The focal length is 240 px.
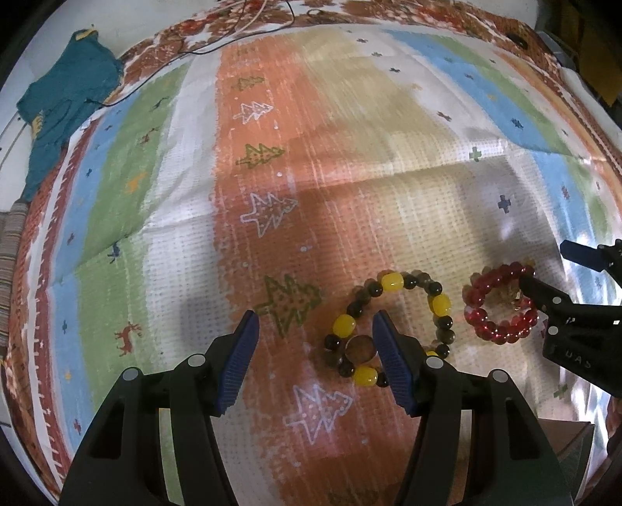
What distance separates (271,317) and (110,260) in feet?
0.546

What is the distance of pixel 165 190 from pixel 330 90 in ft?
0.653

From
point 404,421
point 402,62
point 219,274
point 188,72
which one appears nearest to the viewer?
point 404,421

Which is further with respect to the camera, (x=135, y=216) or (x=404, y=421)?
(x=135, y=216)

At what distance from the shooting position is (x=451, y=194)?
16.2cm

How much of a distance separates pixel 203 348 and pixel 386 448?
0.133 m

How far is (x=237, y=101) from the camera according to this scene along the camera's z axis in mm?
220

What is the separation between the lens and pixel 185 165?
0.627 feet

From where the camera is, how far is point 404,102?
0.203m

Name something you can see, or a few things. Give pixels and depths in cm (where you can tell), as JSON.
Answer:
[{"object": "teal garment", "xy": [65, 109]}, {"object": "thin cable", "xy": [233, 35]}, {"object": "small ring", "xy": [359, 347]}, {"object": "red bead bracelet", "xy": [478, 295]}, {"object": "striped cloth", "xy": [271, 116], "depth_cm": 20.6}]

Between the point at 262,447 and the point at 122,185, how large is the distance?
11.13 inches

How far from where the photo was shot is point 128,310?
14.4 cm

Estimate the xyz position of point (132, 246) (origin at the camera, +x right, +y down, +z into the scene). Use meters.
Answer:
(-0.157, -0.009, 0.162)

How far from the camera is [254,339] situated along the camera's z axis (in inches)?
4.22

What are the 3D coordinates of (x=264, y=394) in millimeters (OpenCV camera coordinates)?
(-30, 81, 122)

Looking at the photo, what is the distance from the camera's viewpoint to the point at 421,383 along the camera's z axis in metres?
0.067

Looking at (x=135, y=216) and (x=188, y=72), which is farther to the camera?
(x=188, y=72)

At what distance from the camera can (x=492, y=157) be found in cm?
17.1
